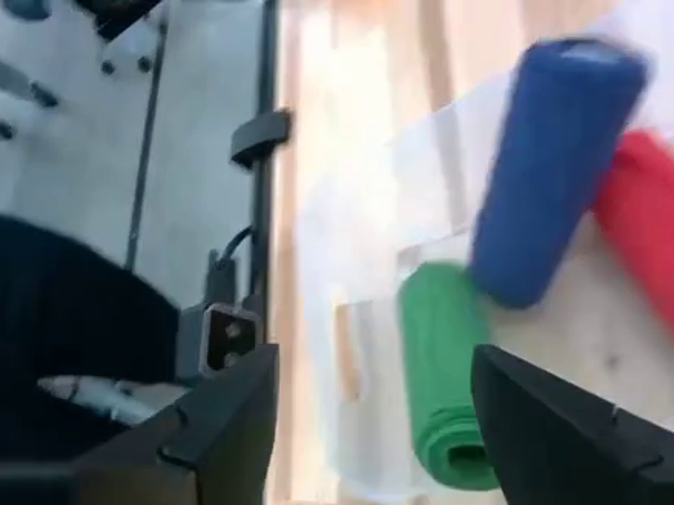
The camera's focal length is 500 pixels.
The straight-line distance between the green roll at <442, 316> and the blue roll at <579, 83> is 9 centimetres.
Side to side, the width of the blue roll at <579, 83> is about 4 centimetres.
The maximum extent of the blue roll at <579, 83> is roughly 10 centimetres.
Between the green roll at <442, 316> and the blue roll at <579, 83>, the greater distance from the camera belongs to the green roll.
